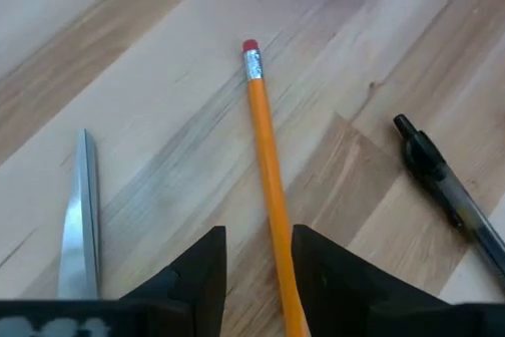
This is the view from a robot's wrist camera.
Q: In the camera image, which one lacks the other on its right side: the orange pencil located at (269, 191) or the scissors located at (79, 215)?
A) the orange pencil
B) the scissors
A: A)
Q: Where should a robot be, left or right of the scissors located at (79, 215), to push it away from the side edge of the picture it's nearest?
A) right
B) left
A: B)
